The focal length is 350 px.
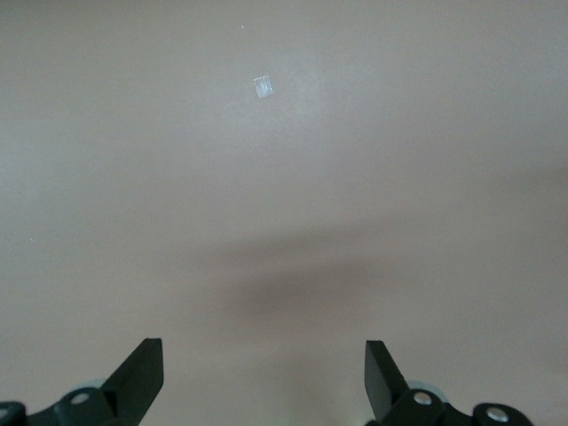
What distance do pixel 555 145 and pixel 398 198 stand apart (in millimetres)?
261

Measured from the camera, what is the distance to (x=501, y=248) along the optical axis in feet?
1.911

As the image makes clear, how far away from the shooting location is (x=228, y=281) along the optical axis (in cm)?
60.1

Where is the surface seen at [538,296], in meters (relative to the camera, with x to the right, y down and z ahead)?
(0.442, 0.141, 0.599)

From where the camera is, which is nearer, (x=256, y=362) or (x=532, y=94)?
(x=532, y=94)

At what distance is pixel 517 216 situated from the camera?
0.571 m

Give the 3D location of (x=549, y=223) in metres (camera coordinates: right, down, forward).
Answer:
(0.442, 0.011, 0.572)

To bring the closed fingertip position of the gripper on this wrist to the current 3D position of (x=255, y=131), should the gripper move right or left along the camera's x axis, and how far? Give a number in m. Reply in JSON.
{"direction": "left", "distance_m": 0.040}

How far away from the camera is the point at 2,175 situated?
0.569 metres

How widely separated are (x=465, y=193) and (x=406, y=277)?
171 mm

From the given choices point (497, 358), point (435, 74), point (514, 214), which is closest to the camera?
point (435, 74)

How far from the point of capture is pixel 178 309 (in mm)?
613

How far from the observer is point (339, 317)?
61.2 cm

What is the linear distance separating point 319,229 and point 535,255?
0.375m

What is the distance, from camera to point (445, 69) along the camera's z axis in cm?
52.6

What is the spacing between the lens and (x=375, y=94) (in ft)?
1.753

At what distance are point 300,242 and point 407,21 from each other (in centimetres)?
38.0

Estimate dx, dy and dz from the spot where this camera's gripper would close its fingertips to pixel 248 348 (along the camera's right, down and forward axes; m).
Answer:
(-0.059, 0.178, 0.463)

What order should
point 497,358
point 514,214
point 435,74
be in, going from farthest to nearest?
point 497,358, point 514,214, point 435,74

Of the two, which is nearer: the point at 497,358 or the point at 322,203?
the point at 322,203

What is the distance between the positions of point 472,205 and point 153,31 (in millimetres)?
578

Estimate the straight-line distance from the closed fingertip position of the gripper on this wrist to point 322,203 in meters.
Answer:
0.421

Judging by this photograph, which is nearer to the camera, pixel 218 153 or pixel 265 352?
pixel 218 153

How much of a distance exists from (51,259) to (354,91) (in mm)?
587

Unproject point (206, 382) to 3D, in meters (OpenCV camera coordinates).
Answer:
(-0.152, 0.313, 0.644)

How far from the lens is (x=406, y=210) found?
57.2cm

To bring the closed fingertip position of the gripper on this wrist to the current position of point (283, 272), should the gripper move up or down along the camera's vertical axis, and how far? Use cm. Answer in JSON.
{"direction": "down", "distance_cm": 3.3}
